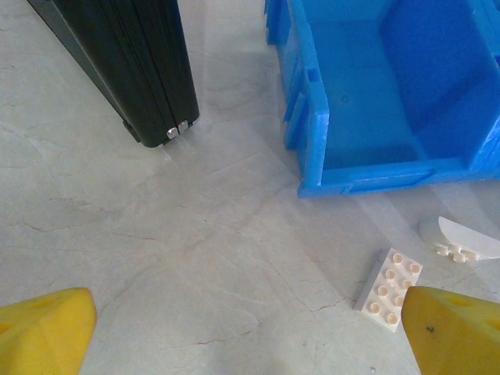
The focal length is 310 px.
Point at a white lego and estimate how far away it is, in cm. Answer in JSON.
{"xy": [394, 273], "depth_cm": 26.4}
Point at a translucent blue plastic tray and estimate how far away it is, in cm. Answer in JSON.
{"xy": [391, 81], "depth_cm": 34.7}
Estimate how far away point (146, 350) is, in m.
0.258
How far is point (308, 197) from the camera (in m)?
0.275
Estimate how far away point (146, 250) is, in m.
0.283
